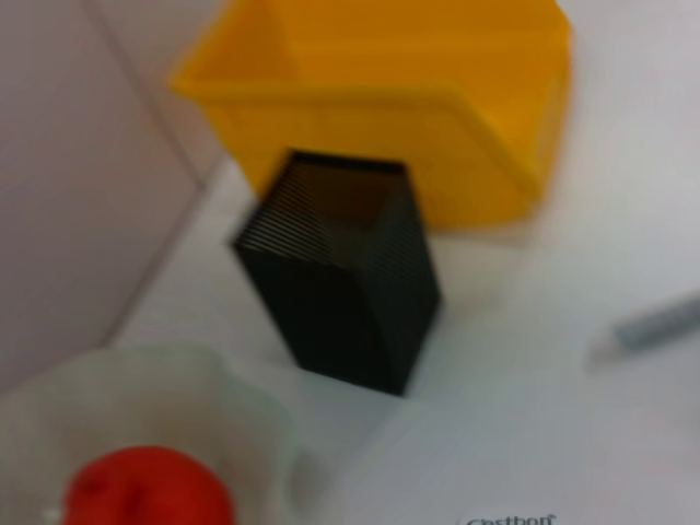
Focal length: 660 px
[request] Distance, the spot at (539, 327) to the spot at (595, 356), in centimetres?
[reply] Approximately 3.2 cm
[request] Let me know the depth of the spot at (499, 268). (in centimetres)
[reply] Approximately 39.0 cm
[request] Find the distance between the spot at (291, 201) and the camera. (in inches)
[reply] Approximately 13.4 in
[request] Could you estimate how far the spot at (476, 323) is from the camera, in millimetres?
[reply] Approximately 373 mm
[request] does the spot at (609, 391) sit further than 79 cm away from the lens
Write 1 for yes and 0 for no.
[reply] 0
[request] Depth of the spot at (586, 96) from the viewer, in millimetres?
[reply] Approximately 448 mm
